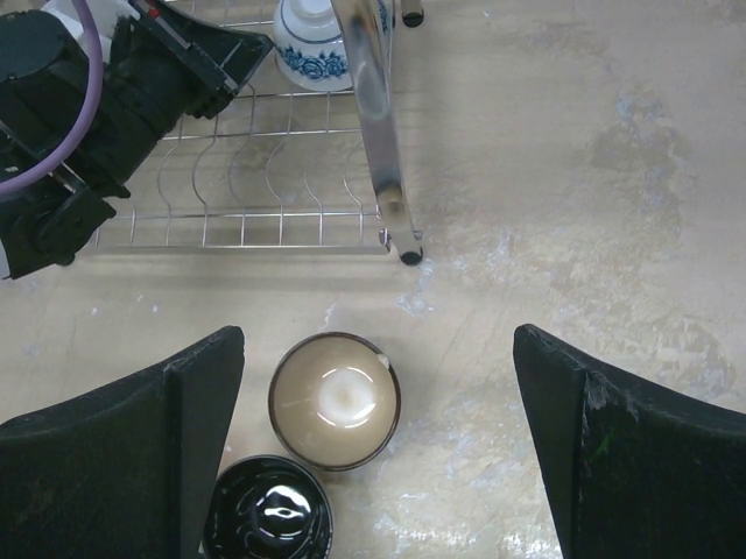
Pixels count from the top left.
What is the depth gap between the gripper fingertips and the black bowl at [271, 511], along the approach direction only, in cm? 1.7
Would you say the black bowl is left or right of the gripper? left
